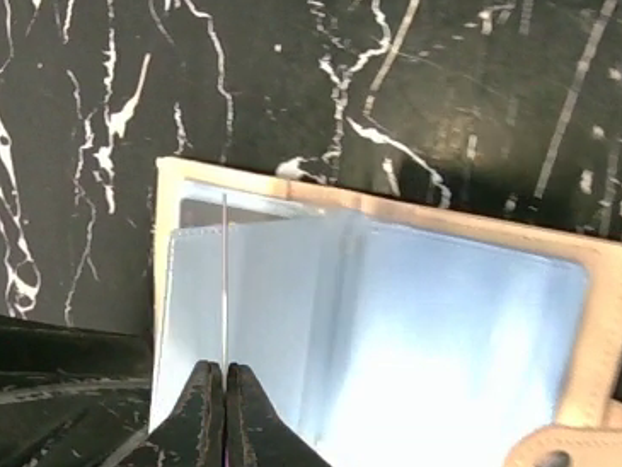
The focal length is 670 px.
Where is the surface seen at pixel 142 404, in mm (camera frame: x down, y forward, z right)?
(59, 222, -58)

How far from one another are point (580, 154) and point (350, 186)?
0.064 metres

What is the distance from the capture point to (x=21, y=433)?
0.198m

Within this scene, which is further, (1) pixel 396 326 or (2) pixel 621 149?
(1) pixel 396 326

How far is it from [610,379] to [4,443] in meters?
0.176

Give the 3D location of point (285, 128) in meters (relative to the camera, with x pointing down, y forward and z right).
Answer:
(-0.033, 0.217, -0.009)

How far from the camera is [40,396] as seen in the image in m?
0.197

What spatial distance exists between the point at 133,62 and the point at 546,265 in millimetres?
158

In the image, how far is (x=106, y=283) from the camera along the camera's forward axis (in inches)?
10.79

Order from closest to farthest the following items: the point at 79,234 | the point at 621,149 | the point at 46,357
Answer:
the point at 621,149 < the point at 46,357 < the point at 79,234

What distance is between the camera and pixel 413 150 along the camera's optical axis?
0.197 metres

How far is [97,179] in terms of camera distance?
266 millimetres

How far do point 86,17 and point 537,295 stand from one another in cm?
19.0

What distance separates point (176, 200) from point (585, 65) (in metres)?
0.136

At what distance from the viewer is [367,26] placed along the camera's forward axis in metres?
0.198

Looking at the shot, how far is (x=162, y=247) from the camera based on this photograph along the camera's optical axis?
250mm

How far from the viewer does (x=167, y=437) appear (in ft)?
0.315

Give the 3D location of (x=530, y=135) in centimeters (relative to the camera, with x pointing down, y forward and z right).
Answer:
(-2.5, 18.0, 5.5)

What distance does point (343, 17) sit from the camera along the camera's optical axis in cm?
20.1

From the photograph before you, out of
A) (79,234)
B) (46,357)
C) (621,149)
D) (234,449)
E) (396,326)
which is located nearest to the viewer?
(234,449)

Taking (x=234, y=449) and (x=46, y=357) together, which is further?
(x=46, y=357)

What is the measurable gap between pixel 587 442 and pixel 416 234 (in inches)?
2.81
